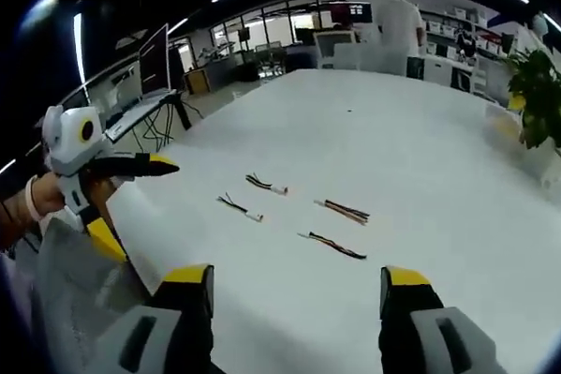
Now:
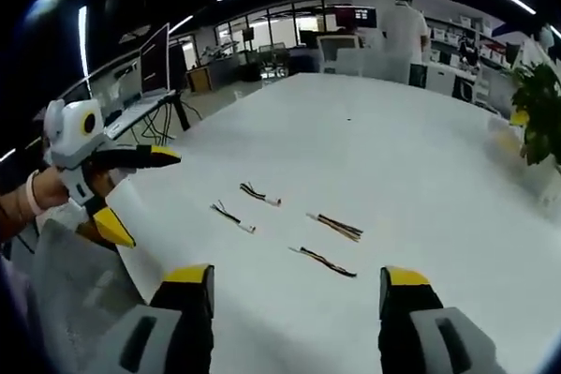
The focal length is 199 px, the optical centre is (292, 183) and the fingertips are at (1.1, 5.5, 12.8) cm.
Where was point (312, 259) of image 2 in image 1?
[321, 243]
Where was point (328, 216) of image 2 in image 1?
[335, 202]
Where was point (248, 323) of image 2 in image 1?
[250, 322]
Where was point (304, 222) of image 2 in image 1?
[312, 209]
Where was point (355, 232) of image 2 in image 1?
[362, 216]
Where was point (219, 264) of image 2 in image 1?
[220, 261]
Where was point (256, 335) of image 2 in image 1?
[256, 333]
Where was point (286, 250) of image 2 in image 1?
[294, 236]
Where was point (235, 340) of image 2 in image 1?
[237, 339]
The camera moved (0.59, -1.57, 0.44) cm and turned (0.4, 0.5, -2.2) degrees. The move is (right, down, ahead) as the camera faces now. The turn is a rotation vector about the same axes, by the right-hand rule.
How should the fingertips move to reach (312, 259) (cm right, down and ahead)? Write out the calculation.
In image 1: (321, 243)
Lens distortion: small
Without the rotation = (321, 243) rotated by (-0.4, -0.5, 2.2) degrees = (317, 245)
Shift in y = 245 - 259 = -14 px
Pixels from centre = 245 - 183 = 62 px
Depth = (focal length * move down - pixels from centre * move ahead) / shift = (199 * (-1.57) - 62 * 0.44) / (-14) = (-312.43 - 27.28) / (-14) = -339.71 / (-14) = 24.3 cm
Right of the camera: about 2.6 cm
Down from the camera: about 9.8 cm
Offset = (right, down, depth) - fingertips = (2.6, 9.8, 24.3) - (1.1, 5.5, 12.8) = (1.5, 4.3, 11.5) cm
If I closed now, would that point be between the fingertips? no
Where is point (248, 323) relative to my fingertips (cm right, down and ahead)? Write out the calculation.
In image 1: (250, 322)
Lens distortion: too large to triangulate
Depth: about 17.6 cm
Right of the camera: about -4.8 cm
Down from the camera: about 15.6 cm
Offset = (right, down, depth) - fingertips = (-4.8, 15.6, 17.6) - (1.1, 5.5, 12.8) = (-5.9, 10.1, 4.8) cm
If I closed now, would that point be between the fingertips? no
